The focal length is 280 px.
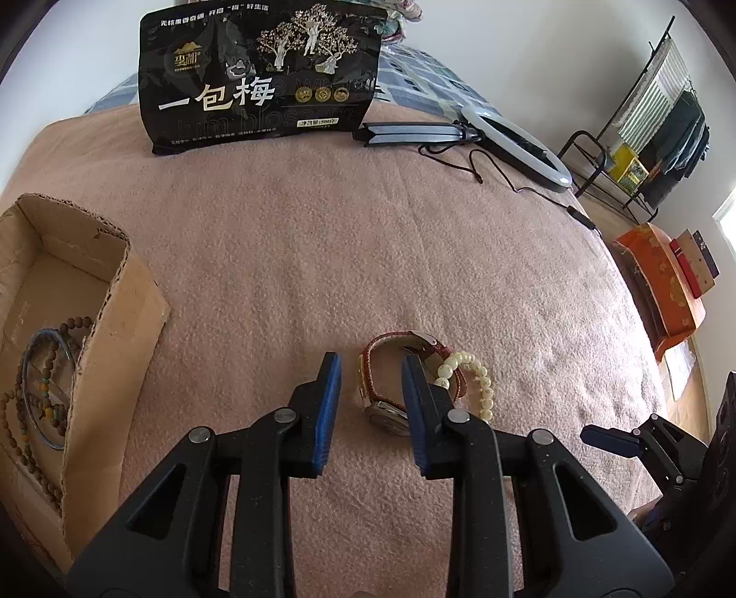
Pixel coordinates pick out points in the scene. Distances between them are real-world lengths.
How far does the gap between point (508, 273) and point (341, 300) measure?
6.16 inches

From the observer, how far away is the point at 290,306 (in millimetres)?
162

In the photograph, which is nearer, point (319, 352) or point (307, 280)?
point (319, 352)

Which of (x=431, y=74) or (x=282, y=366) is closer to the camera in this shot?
(x=282, y=366)

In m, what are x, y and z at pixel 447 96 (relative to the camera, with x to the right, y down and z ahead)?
(0.186, -0.458, 0.542)

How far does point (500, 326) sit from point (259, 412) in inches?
6.84

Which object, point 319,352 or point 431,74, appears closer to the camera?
point 319,352

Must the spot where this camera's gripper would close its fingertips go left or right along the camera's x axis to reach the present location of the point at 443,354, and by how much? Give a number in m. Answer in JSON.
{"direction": "right", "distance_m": 0.043}

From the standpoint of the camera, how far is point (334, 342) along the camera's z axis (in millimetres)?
158

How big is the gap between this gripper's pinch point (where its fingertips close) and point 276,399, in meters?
0.052

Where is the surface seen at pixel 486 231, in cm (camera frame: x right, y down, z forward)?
(11.5, -5.7, 25.8)

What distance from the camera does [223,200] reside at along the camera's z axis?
0.624 ft

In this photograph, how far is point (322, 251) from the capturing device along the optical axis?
0.189 m

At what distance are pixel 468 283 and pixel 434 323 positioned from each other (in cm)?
5.1

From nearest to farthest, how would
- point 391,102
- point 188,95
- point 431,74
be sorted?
point 188,95, point 391,102, point 431,74

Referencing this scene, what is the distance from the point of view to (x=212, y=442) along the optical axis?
2.50 inches

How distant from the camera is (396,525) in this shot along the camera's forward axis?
0.110 m

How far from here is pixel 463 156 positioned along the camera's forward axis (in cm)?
33.7

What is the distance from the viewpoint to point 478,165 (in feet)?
1.102

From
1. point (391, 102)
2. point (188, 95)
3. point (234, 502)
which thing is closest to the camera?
point (234, 502)

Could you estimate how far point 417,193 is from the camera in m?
0.256

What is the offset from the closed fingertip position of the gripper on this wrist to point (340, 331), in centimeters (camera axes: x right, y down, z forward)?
(-1.6, -1.1, 3.2)

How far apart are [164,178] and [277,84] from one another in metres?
0.134

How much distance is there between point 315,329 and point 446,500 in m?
0.126

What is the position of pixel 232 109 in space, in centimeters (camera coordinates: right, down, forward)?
(-12.7, -16.8, 20.3)

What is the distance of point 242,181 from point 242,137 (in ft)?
0.238

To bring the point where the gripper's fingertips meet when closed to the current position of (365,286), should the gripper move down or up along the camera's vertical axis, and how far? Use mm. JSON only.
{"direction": "up", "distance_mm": 37}
